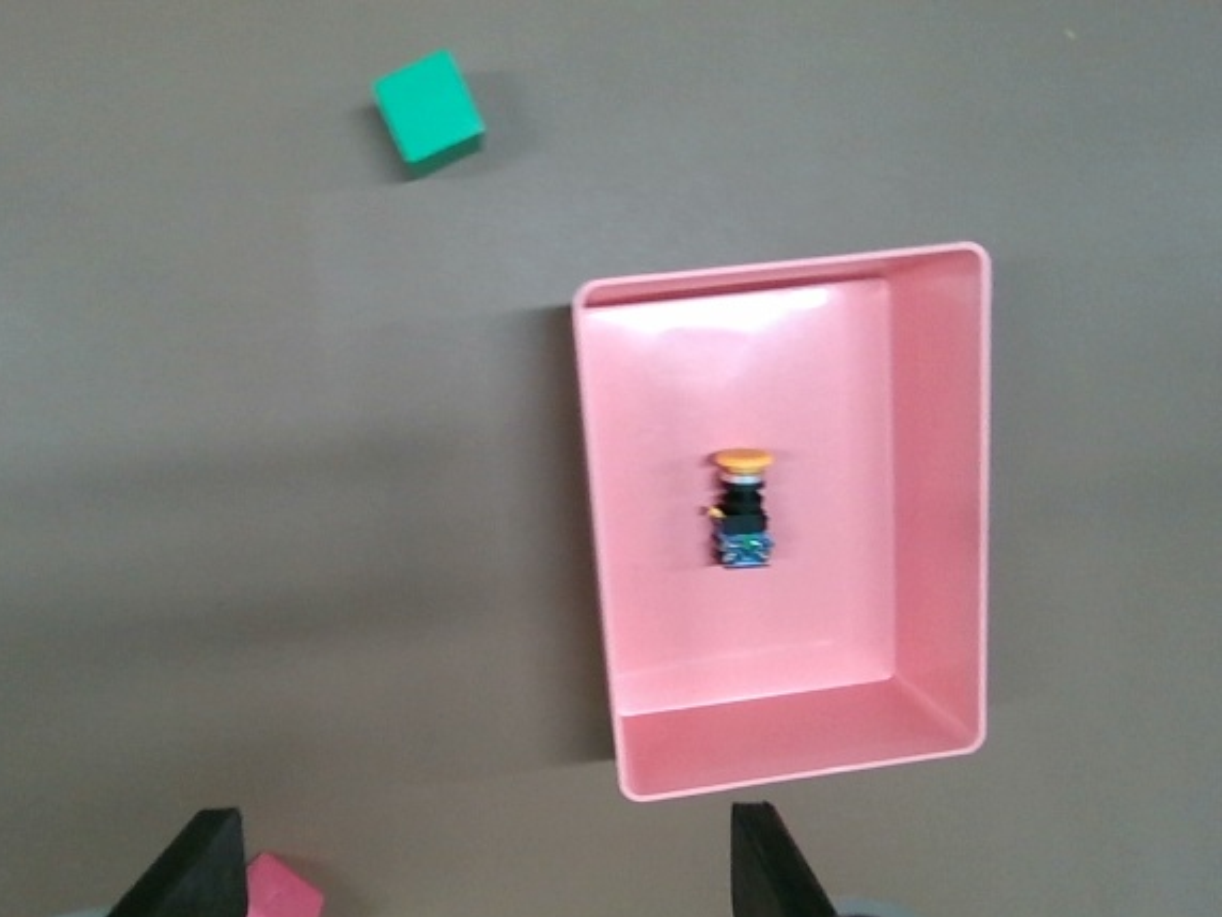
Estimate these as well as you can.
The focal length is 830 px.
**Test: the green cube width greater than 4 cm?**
yes

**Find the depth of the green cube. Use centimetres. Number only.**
47.7

